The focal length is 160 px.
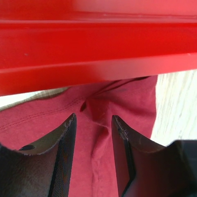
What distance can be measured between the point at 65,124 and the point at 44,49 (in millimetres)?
56

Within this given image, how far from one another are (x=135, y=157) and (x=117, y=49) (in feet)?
0.207

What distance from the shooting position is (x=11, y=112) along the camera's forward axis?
0.522 feet

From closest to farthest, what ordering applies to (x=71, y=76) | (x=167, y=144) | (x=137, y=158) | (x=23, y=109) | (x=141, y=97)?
(x=137, y=158), (x=71, y=76), (x=23, y=109), (x=141, y=97), (x=167, y=144)

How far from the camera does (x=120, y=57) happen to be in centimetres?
9.0

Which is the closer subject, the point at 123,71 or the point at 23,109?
the point at 123,71

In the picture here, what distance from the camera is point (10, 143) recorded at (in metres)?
0.180

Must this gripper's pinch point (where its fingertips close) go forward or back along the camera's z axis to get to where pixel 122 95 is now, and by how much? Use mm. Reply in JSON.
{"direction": "forward", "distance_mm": 51}

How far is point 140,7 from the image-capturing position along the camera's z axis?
0.151 m

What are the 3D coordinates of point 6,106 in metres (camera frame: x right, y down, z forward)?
(-0.091, 0.008, 0.157)

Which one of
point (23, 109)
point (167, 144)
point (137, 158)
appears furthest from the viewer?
point (167, 144)

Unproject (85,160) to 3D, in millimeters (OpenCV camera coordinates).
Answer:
(-20, 95, 246)

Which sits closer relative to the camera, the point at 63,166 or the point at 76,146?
the point at 63,166

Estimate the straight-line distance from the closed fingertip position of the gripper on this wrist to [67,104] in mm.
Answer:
45

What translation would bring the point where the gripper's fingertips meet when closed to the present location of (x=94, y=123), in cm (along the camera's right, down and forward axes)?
(-0.2, 1.4, 6.3)

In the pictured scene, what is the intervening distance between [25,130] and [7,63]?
124mm

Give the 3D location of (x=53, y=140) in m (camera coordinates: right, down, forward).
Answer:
(-0.025, 0.023, 0.089)

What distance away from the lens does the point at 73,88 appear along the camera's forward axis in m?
0.173

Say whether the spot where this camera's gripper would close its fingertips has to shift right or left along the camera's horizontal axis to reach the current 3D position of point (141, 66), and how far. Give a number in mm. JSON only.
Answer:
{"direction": "right", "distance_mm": 29}

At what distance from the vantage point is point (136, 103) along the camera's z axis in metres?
0.217

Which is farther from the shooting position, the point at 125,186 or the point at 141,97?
the point at 141,97

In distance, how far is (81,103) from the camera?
0.187 meters

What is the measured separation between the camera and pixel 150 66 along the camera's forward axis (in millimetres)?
99

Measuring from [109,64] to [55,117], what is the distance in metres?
0.119

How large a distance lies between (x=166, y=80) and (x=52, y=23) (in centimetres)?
17.3

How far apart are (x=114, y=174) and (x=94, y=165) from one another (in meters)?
0.065

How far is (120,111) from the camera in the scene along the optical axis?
20.7 centimetres
